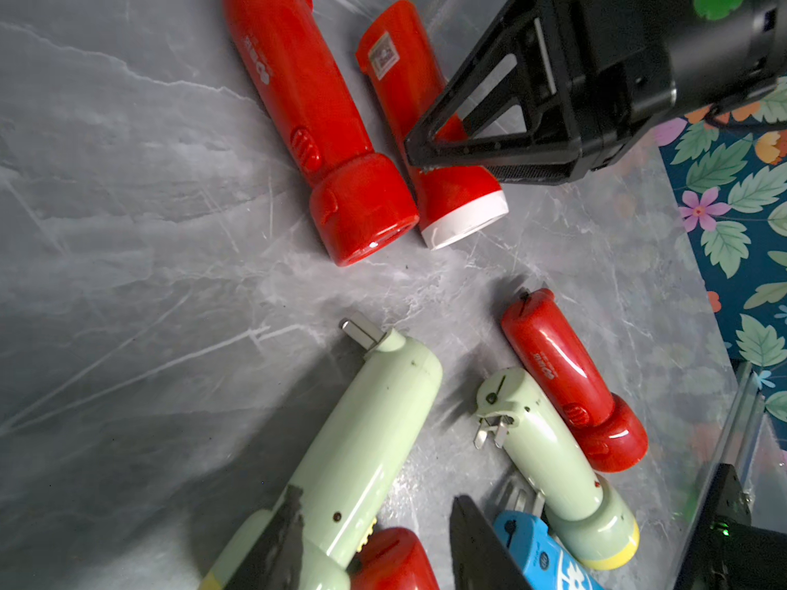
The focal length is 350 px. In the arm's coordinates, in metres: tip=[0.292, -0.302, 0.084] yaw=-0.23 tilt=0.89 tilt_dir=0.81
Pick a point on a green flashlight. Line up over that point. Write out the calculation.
Green flashlight: pixel (365, 429)
Going straight down, the gripper lands at: (333, 491)
Gap right in the picture ≈ 0.013 m
Gap up in the picture ≈ 0.019 m
Picture right, in the arm's axes = (cos(yaw), sin(yaw)) = (cos(-0.23), sin(-0.23)) = (0.974, -0.228)
Picture up, in the arm's axes = (-sin(yaw), cos(yaw)) = (0.228, 0.974)
Move = gap right * picture right + gap up * picture up = 0.013 * (0.974, -0.228) + 0.019 * (0.228, 0.974) = (0.017, 0.016) m
Goal = tip + move = (0.292, -0.302) + (0.017, 0.016) = (0.309, -0.286) m
Distance to move = sqrt(0.017^2 + 0.016^2) = 0.023 m
Already lined up (within 0.02 m)? 0.023 >= 0.02, so no
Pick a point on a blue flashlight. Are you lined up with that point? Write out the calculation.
Blue flashlight: pixel (567, 580)
Going straight down, the gripper lands at: (333, 491)
Gap right in the picture ≈ 0.141 m
Gap up in the picture ≈ -0.056 m
Picture right, in the arm's axes = (cos(yaw), sin(yaw)) = (cos(-0.23), sin(-0.23)) = (0.974, -0.228)
Picture up, in the arm's axes = (-sin(yaw), cos(yaw)) = (0.228, 0.974)
Move = gap right * picture right + gap up * picture up = 0.141 * (0.974, -0.228) + (-0.056) * (0.228, 0.974) = (0.125, -0.087) m
Goal = tip + move = (0.292, -0.302) + (0.125, -0.087) = (0.417, -0.389) m
Distance to move = sqrt(0.125^2 + (-0.087)^2) = 0.152 m
Lined up (within 0.02 m)? 0.152 >= 0.02, so no
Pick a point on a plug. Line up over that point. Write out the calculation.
Plug: pixel (360, 330)
Going straight down, the gripper lands at: (333, 491)
Gap right in the picture ≈ 0.023 m
Gap up in the picture ≈ 0.062 m
Picture right, in the arm's axes = (cos(yaw), sin(yaw)) = (cos(-0.23), sin(-0.23)) = (0.974, -0.228)
Picture up, in the arm's axes = (-sin(yaw), cos(yaw)) = (0.228, 0.974)
Move = gap right * picture right + gap up * picture up = 0.023 * (0.974, -0.228) + 0.062 * (0.228, 0.974) = (0.037, 0.055) m
Goal = tip + move = (0.292, -0.302) + (0.037, 0.055) = (0.329, -0.247) m
Distance to move = sqrt(0.037^2 + 0.055^2) = 0.066 m
Already lined up (within 0.02 m)? 0.066 >= 0.02, so no
